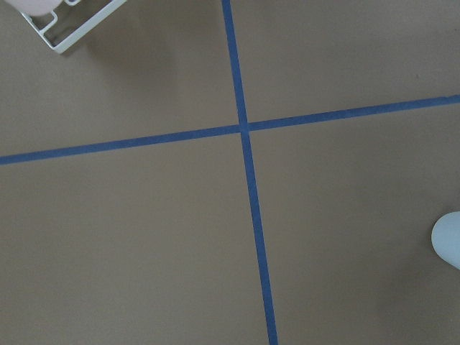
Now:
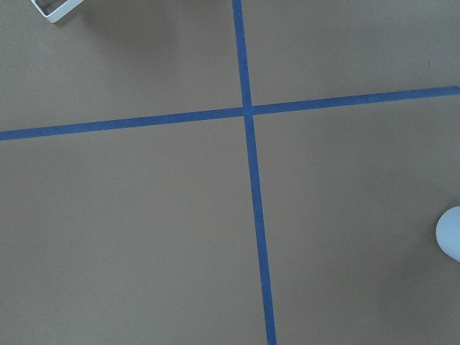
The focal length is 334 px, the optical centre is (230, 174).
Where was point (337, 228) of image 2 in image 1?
[334, 237]
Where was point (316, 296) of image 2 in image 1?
[317, 304]
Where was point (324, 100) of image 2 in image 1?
[316, 115]
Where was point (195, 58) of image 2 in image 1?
[193, 80]
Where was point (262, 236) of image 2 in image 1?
[262, 247]
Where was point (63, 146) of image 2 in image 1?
[71, 167]
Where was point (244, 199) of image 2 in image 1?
[243, 212]
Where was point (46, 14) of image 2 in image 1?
[53, 45]
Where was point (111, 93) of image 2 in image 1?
[115, 116]
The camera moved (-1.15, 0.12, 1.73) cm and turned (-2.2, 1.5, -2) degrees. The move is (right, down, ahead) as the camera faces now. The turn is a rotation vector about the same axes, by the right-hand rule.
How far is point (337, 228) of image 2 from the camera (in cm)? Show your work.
Match in image 1: (334, 237)
Lens distortion: small
Corrected for the turn = (334, 237) rotated by (2.2, -1.5, 2) degrees = (322, 227)
Shift in x = 322 − 337 = -15 px
Pixels from centre = 322 − 230 = 92 px
Depth = (focal length × move right − pixels from centre × move ahead) / shift = (334 × (-1.15) − 92 × 1.73) / (-15) = (-384.1 − 159.16) / (-15) = -543.26 / (-15) = 36.2 cm
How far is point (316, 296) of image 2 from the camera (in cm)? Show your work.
Match in image 1: (317, 304)
Lens distortion: small
Corrected for the turn = (317, 304) rotated by (2.2, -1.5, 2) degrees = (302, 291)
Shift in x = 302 − 316 = -14 px
Pixels from centre = 302 − 230 = 72 px
Depth = (focal length × move right − pixels from centre × move ahead) / shift = (334 × (-1.15) − 72 × 1.73) / (-14) = (-384.1 − 124.56) / (-14) = -508.66 / (-14) = 36.3 cm
